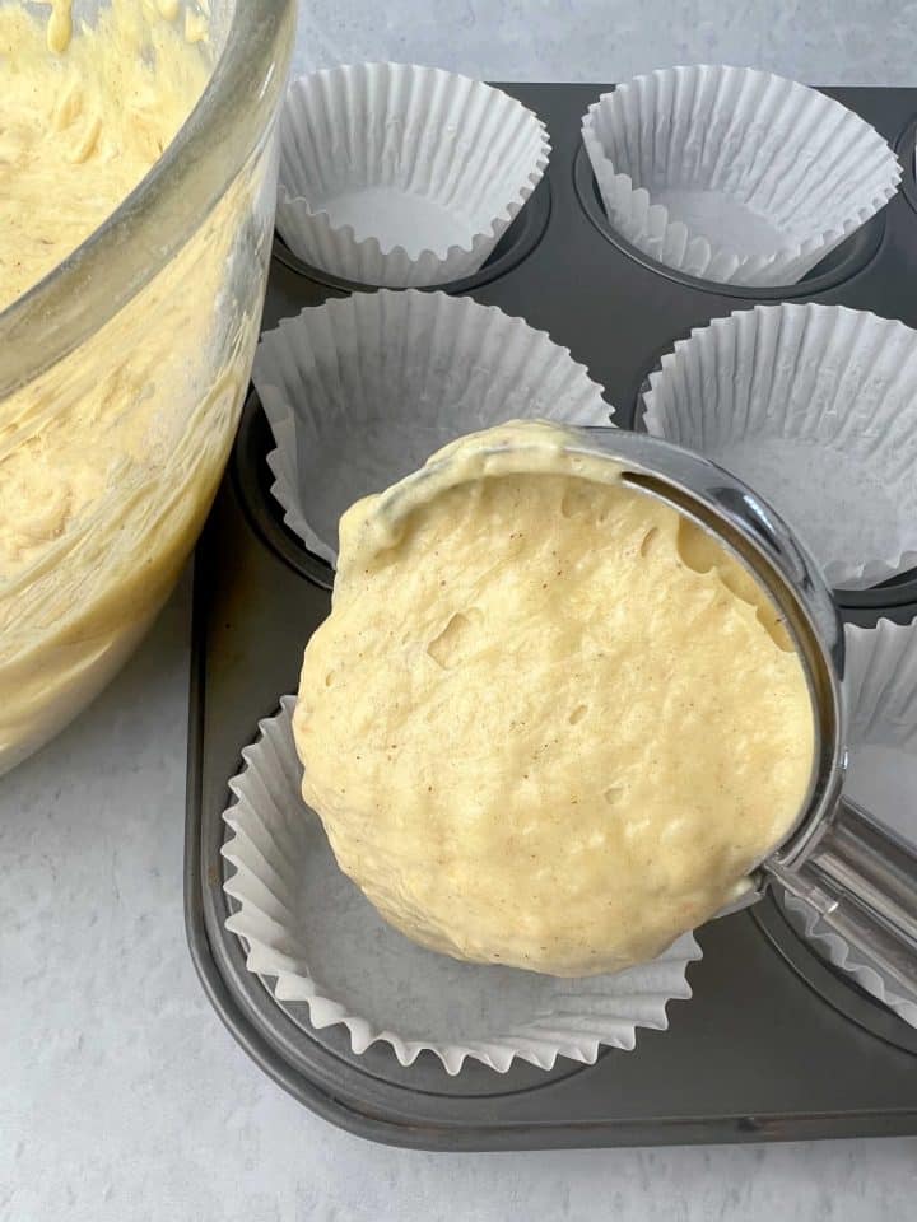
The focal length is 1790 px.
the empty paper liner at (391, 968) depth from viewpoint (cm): 26.2
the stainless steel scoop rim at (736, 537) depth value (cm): 19.4
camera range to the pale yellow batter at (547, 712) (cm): 22.0
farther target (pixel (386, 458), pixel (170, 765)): pixel (386, 458)
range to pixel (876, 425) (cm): 34.2
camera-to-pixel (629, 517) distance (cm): 21.4
